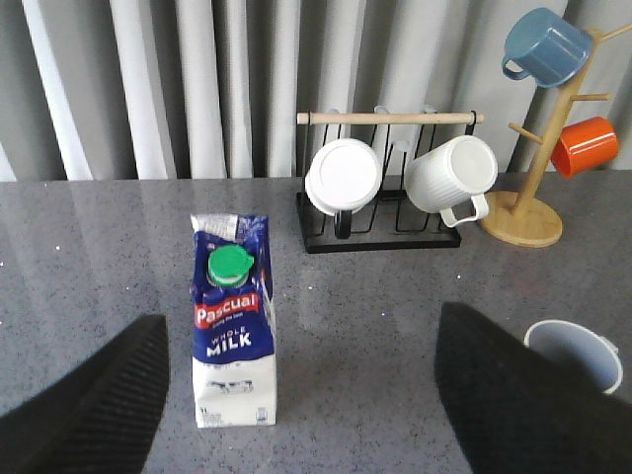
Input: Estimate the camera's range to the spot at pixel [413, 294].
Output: 629 millimeters
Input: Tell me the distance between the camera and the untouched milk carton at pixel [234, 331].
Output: 394 millimeters
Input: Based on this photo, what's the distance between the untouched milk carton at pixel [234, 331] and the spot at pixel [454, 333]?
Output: 315 millimeters
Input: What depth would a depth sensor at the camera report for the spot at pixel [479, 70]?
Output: 743 millimeters
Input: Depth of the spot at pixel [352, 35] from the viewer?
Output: 678 millimeters
